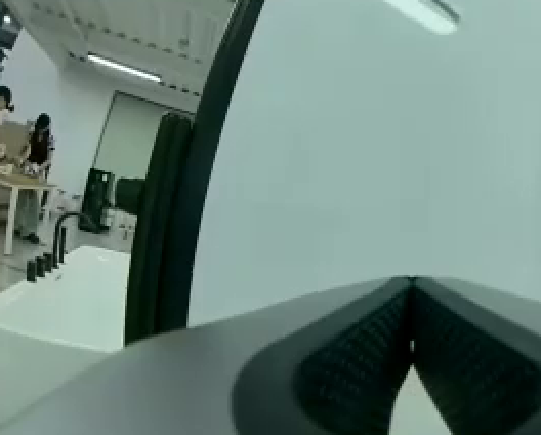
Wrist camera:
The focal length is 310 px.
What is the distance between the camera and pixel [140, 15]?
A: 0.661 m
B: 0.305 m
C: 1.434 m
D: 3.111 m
D
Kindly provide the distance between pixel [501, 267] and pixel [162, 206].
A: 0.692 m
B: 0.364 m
B
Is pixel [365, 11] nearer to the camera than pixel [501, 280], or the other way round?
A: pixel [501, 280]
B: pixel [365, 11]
B
